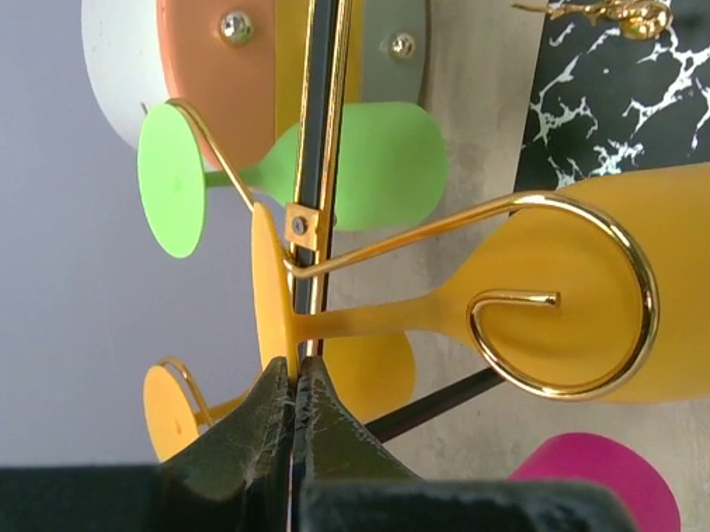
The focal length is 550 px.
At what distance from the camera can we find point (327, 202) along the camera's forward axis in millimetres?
207

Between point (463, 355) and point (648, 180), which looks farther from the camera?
point (463, 355)

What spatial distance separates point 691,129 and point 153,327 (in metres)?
0.539

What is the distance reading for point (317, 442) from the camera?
3.44 inches

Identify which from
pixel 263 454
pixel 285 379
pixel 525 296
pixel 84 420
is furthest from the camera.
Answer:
pixel 84 420

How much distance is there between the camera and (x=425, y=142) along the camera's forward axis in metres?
0.338

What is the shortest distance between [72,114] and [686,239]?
0.563 metres

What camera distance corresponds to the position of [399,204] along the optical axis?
33.2cm

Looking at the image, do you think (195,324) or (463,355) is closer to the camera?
(463,355)

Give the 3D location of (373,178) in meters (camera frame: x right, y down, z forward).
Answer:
(0.010, -0.049, 0.312)

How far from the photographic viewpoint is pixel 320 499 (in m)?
0.032

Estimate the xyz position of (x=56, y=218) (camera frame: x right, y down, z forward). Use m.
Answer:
(-0.305, -0.049, 0.542)

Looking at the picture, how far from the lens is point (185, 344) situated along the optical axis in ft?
2.115

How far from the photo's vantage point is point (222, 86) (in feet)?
1.180

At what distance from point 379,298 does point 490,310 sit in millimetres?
446

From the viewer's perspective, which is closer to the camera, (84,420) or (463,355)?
(463,355)

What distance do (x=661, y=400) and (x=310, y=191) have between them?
13.7 cm

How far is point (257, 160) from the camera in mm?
390

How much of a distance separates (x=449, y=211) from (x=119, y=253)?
355mm

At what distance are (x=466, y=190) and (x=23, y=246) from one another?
0.432 meters

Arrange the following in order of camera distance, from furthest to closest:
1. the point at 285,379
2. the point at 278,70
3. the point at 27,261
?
1. the point at 27,261
2. the point at 278,70
3. the point at 285,379

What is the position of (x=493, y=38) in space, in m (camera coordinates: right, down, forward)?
(0.112, -0.184, 0.451)

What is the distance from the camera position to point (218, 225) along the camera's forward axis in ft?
2.168
